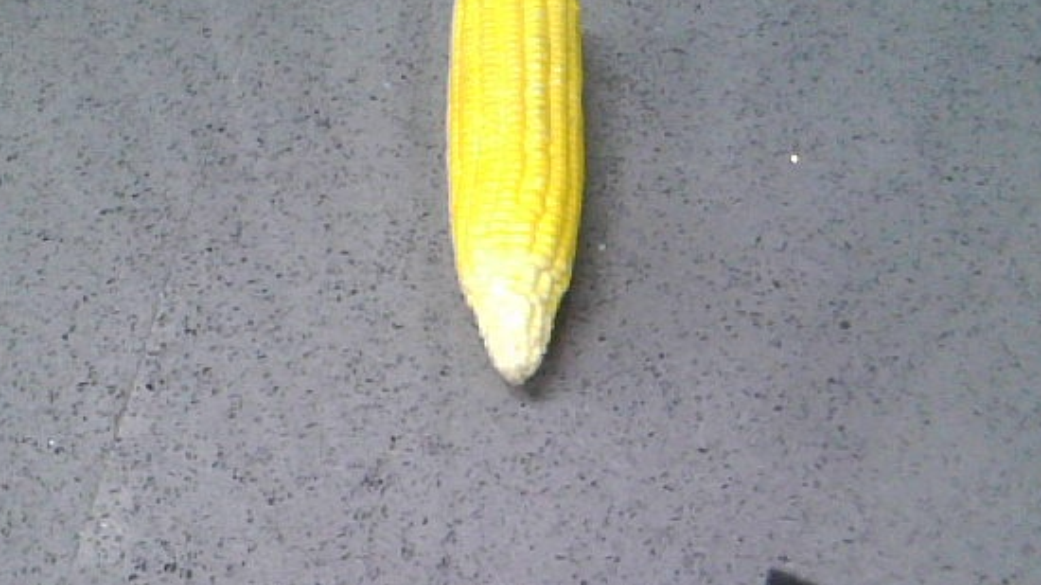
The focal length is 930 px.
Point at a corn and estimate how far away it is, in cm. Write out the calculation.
Pixel: (515, 129)
Edges: (449, 188), (582, 188)
Size in pixels = 582 − 449 = 133 px
Real size ≈ 4.4 cm
Distance = focal length × real size / size in pixels = 930 × 4.4 / 133 = 30.8 cm
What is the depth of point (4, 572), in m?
0.276
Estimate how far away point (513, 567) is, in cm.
27.6
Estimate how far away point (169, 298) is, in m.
0.329
